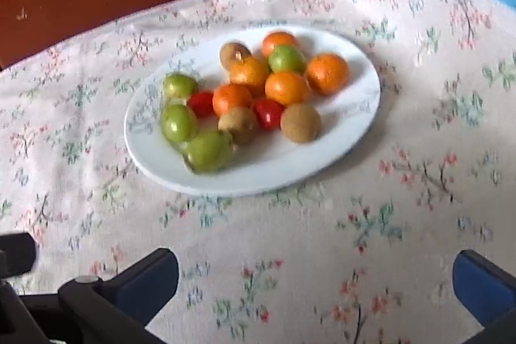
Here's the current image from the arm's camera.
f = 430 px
(1) Ignore everything else; how wide is the orange near column 327, row 72? I need it in cm.
Solution: About 3.3 cm, judging by the image.
(2) Distance of the white plate from the lens? I need it in cm.
Solution: About 28.4 cm from the camera.
(3) How far do you reckon the orange near column 327, row 72 is from the white plate near column 274, row 162? I need it in cm.
Solution: Estimated: 8.5 cm.
(4) What's the depth to the orange near column 327, row 72? I need it in cm.
Solution: Approximately 31.9 cm.
